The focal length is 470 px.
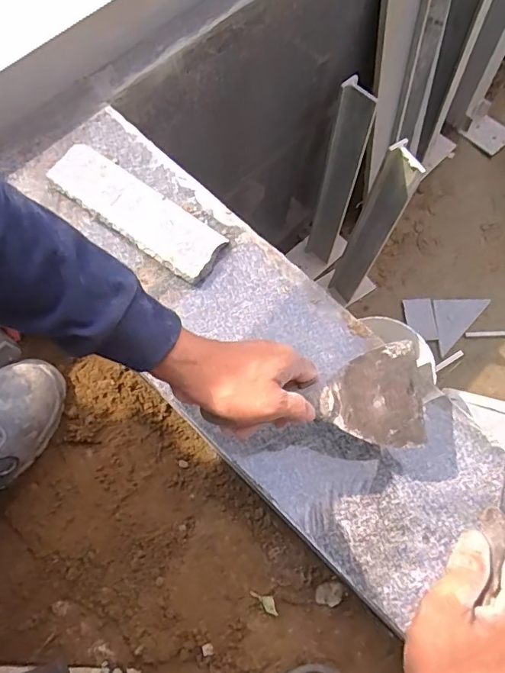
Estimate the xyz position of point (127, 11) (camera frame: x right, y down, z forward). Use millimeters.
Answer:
(-170, -442, 636)

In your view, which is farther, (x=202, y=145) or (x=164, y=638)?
(x=202, y=145)

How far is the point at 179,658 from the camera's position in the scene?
1.726 ft

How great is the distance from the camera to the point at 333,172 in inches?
53.08

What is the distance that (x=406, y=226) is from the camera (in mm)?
1817

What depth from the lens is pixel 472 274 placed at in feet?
5.915

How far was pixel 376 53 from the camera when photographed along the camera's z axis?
1.097 m

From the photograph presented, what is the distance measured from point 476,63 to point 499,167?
511 millimetres

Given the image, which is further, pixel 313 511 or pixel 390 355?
pixel 313 511

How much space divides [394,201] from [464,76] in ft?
2.688

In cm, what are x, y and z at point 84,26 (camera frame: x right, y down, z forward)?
(-21.8, -40.1, 60.4)

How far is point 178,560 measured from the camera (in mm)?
550

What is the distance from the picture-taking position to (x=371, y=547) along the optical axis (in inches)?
18.40

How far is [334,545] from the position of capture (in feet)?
1.530

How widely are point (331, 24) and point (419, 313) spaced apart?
3.320ft

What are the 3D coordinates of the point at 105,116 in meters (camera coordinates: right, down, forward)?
(-0.200, -0.300, 0.636)

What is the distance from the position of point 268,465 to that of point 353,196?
44.62 inches

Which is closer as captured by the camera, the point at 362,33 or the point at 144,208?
the point at 144,208

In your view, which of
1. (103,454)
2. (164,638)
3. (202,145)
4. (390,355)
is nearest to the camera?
(390,355)

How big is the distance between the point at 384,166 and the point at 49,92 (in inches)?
29.05

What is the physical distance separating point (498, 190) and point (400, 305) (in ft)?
2.320

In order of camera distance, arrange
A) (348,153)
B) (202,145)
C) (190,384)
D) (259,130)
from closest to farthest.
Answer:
(190,384) < (202,145) < (259,130) < (348,153)

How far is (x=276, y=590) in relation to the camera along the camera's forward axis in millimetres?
526
